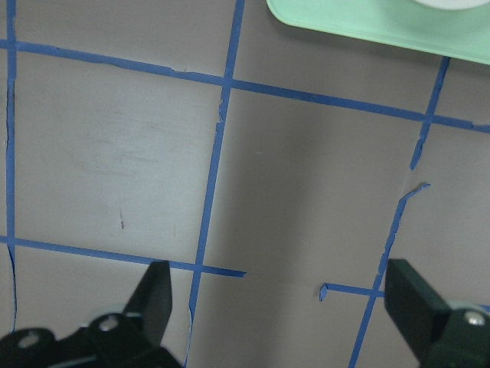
<question>Advance the TCP 10 cm along its approach direction: would it remain short of the mint-green rectangular tray at column 406, row 23?</question>
<answer>Yep.</answer>
<question>what in-plane offset gets the end effector aligned with the mint-green rectangular tray at column 406, row 23 in the wrist cam view</question>
<answer>Right: 14.9 cm, then up: 15.9 cm.</answer>
